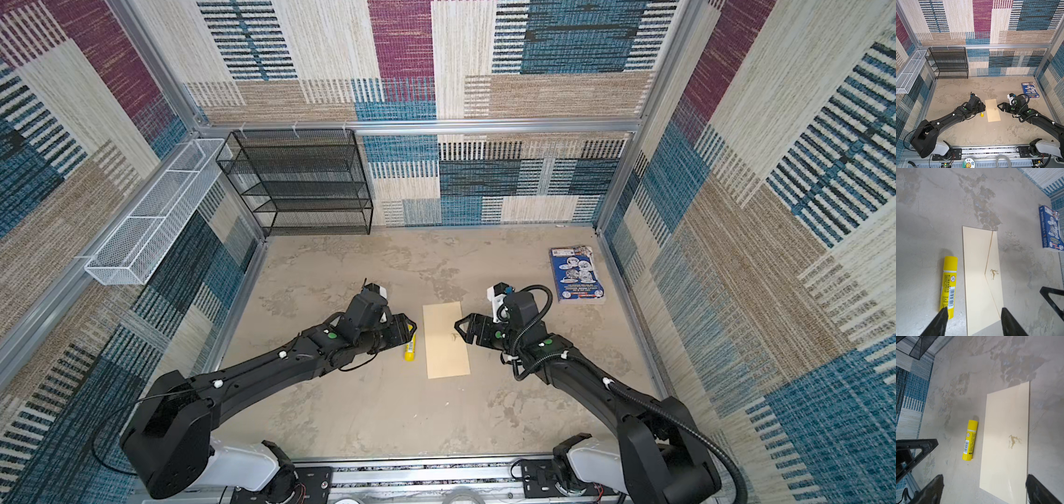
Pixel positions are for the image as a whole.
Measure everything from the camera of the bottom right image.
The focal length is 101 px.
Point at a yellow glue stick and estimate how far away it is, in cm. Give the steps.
Position in the image: (970, 440)
Endpoints: (966, 460), (973, 420)
Apparent size = √((973 - 966)² + (460 - 420)²) = 41 px
Physical size ≈ 10.0 cm
Distance = focal length × physical size / apparent size = 101 × 10.0 / 41 = 24.6 cm
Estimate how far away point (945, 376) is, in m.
0.482
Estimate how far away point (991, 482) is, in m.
0.221
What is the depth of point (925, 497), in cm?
6.8
